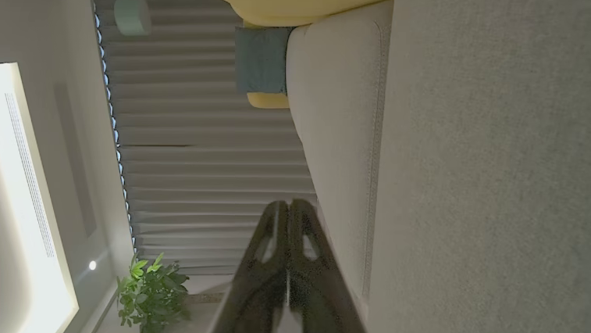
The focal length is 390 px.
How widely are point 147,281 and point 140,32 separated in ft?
7.257

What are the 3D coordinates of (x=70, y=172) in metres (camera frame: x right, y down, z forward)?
(-2.128, 0.055, 3.570)

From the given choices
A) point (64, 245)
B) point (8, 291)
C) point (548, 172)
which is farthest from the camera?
point (64, 245)

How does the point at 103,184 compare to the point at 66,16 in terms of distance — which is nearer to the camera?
the point at 66,16

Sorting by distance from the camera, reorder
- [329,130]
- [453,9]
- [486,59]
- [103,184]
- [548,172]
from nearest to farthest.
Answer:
[548,172]
[486,59]
[453,9]
[329,130]
[103,184]

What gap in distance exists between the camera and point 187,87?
3.760m

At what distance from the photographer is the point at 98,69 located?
3.629 meters

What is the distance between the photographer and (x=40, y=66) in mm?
3141

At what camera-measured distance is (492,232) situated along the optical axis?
20.2cm

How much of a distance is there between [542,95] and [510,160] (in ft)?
0.111

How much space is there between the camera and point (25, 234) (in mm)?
2994

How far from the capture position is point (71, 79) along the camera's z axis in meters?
3.621

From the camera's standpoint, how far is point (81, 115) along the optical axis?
3.741 meters

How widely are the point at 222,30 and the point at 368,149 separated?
3328mm

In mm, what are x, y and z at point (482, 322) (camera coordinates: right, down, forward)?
(103, 86, 210)

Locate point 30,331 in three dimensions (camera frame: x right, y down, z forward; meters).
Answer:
(-2.139, 1.330, 2.949)

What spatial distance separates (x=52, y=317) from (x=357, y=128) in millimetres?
3688

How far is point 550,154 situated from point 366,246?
0.546m

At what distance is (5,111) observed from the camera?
2.773 meters

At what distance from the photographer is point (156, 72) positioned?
370.7cm

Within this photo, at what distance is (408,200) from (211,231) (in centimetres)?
413.2

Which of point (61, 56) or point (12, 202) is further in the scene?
point (61, 56)

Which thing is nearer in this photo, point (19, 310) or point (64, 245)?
point (19, 310)
